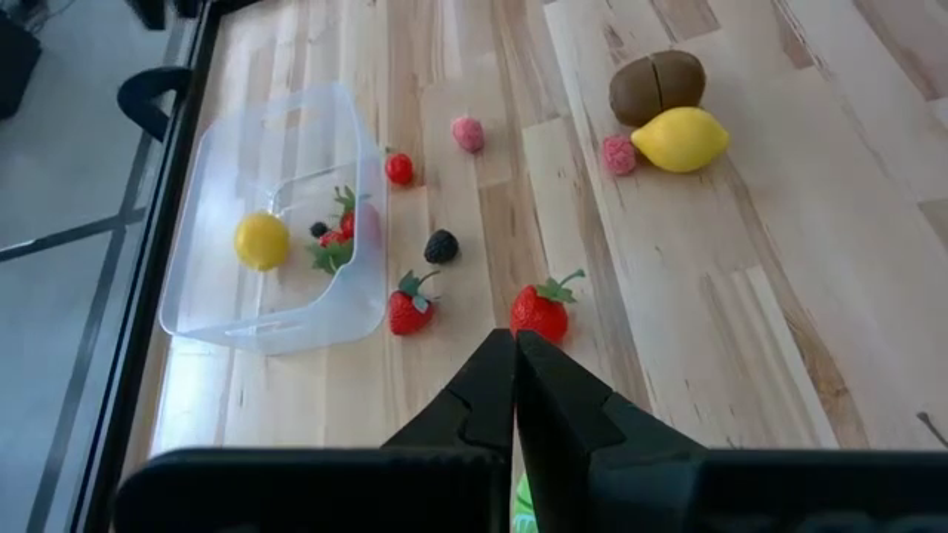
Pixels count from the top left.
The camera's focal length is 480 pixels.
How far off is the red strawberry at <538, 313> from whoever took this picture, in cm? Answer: Roughly 29.4 cm.
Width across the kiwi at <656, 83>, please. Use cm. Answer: roughly 3.9 cm
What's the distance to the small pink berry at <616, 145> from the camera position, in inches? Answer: It's 13.4 in away.
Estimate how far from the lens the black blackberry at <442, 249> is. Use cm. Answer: About 34.9 cm from the camera.
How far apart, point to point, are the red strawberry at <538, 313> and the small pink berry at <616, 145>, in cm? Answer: My estimate is 13.9 cm.
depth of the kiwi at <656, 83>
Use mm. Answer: 328 mm.
